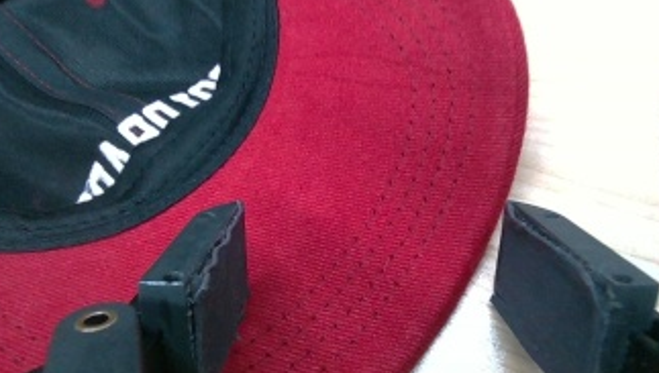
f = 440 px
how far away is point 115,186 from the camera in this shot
136 mm.
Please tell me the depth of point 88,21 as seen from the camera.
167 mm.
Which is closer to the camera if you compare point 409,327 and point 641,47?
Point 409,327.
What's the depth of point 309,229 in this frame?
110 mm.
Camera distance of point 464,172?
109 mm.
